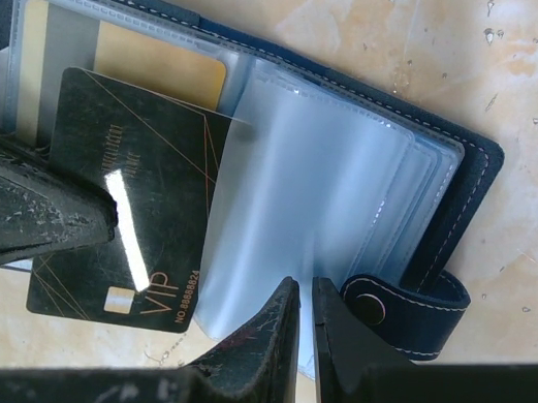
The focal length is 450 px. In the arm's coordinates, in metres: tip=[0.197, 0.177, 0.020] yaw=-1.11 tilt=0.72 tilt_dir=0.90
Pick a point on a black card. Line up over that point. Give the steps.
Black card: pixel (137, 143)
Spot straight below the gripper: (307, 285)
Error right in the picture ≈ -0.044 m
Error up in the picture ≈ 0.046 m
Picture right, in the arm's axes = (cos(yaw), sin(yaw)) = (cos(-1.11), sin(-1.11)) = (0.445, -0.896)
Picture up, in the arm's axes = (-sin(yaw), cos(yaw)) = (0.896, 0.445)
Move = error right * picture right + error up * picture up = -0.044 * (0.445, -0.896) + 0.046 * (0.896, 0.445) = (0.022, 0.060) m
Target = tip + move = (0.197, 0.177) + (0.022, 0.060) = (0.219, 0.237) m
Distance to move = sqrt(0.022^2 + 0.060^2) = 0.064 m
Lined up to begin with (within 0.02 m)? 0.064 >= 0.02, so no
